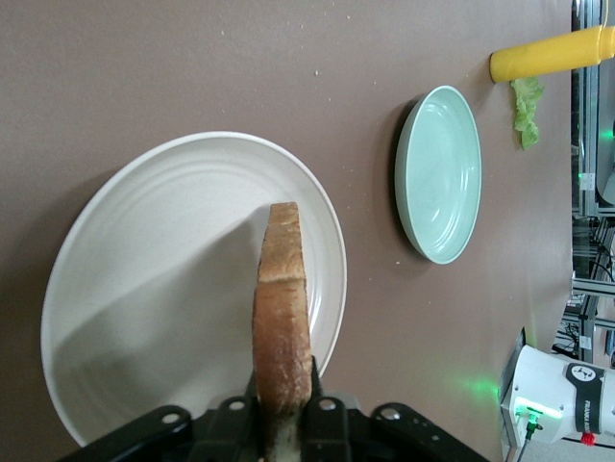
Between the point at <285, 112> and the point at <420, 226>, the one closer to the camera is the point at <285, 112>.
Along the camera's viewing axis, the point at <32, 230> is 17.0 cm out.
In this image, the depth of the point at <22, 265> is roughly 16.8 cm.
